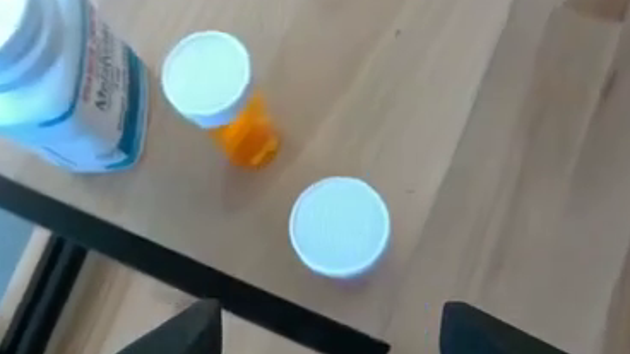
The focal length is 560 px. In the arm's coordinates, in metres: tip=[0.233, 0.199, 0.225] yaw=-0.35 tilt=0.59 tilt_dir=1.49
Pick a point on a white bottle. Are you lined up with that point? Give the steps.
White bottle: pixel (4, 29)
Where the gripper would land: (360, 337)
Offset right in the picture: about -0.089 m
Offset up in the picture: about 0.080 m
Picture right, in the arm's axes = (cos(yaw), sin(yaw)) = (cos(-0.35), sin(-0.35)) = (0.939, -0.343)
Picture up, in the arm's axes = (-sin(yaw), cos(yaw)) = (0.343, 0.939)
Move = offset right * picture right + offset up * picture up = -0.089 * (0.939, -0.343) + 0.080 * (0.343, 0.939) = (-0.056, 0.106) m
Target = tip + move = (0.233, 0.199) + (-0.056, 0.106) = (0.177, 0.305) m
Distance to move = sqrt((-0.056)^2 + 0.106^2) = 0.120 m
Lined up (within 0.02 m)? 0.120 >= 0.02, so no
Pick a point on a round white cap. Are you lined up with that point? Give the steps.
Round white cap: pixel (339, 226)
Where the gripper would land: (360, 337)
Offset right in the picture: about -0.003 m
Offset up in the picture: about 0.029 m
Picture right, in the arm's axes = (cos(yaw), sin(yaw)) = (cos(-0.35), sin(-0.35)) = (0.939, -0.343)
Picture up, in the arm's axes = (-sin(yaw), cos(yaw)) = (0.343, 0.939)
Move = offset right * picture right + offset up * picture up = -0.003 * (0.939, -0.343) + 0.029 * (0.343, 0.939) = (0.007, 0.028) m
Target = tip + move = (0.233, 0.199) + (0.007, 0.028) = (0.240, 0.227) m
Distance to move = sqrt(0.007^2 + 0.028^2) = 0.029 m
Lined up (within 0.02 m)? 0.029 >= 0.02, so no
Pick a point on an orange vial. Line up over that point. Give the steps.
Orange vial: pixel (209, 91)
Where the gripper would land: (360, 337)
Offset right in the picture: about -0.039 m
Offset up in the picture: about 0.068 m
Picture right, in the arm's axes = (cos(yaw), sin(yaw)) = (cos(-0.35), sin(-0.35)) = (0.939, -0.343)
Picture up, in the arm's axes = (-sin(yaw), cos(yaw)) = (0.343, 0.939)
Move = offset right * picture right + offset up * picture up = -0.039 * (0.939, -0.343) + 0.068 * (0.343, 0.939) = (-0.013, 0.077) m
Target = tip + move = (0.233, 0.199) + (-0.013, 0.077) = (0.220, 0.276) m
Distance to move = sqrt((-0.013)^2 + 0.077^2) = 0.078 m
Lined up before the move (within 0.02 m)? 0.078 >= 0.02, so no
